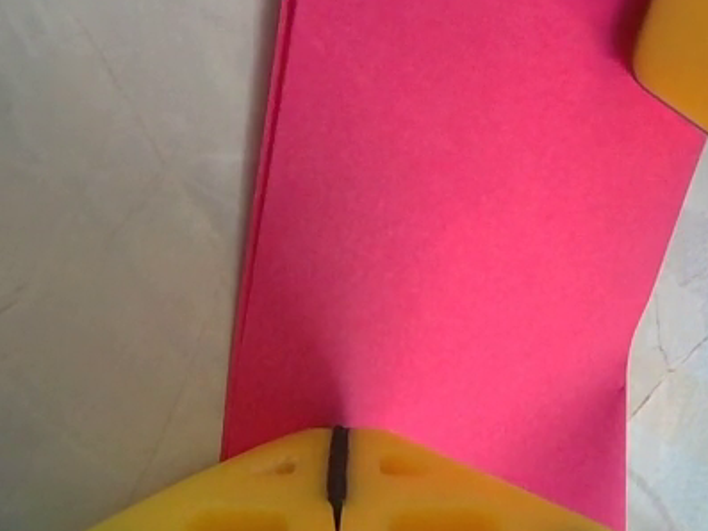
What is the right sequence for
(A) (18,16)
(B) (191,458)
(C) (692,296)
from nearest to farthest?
(A) (18,16) → (B) (191,458) → (C) (692,296)

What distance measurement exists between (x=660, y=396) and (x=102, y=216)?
129 millimetres

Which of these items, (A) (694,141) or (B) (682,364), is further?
(B) (682,364)

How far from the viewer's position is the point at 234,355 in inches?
2.63

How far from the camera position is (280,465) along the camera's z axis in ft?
0.252

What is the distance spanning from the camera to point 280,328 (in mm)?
68

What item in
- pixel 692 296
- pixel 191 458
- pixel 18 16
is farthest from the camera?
pixel 692 296

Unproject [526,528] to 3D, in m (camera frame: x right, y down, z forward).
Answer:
(0.016, 0.025, 0.069)

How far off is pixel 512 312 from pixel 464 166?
0.027 m

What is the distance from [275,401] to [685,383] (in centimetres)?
11.5

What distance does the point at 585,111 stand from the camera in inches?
3.33

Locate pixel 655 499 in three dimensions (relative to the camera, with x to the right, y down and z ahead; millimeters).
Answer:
(73, 56, 176)

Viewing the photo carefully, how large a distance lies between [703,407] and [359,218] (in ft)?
0.456

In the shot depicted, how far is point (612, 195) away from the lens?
0.098 m

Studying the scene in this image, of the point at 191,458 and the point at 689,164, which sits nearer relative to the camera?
the point at 191,458

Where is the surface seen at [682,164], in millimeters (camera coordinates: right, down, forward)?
(51, -16, 109)

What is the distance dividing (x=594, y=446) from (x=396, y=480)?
2.76 inches

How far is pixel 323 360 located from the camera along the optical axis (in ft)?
0.242

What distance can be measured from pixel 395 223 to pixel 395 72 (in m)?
0.016

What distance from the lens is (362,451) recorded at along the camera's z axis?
8.2cm

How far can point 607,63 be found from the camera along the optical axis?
8.4 cm

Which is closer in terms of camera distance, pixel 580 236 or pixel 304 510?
pixel 304 510

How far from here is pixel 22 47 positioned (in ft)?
0.139
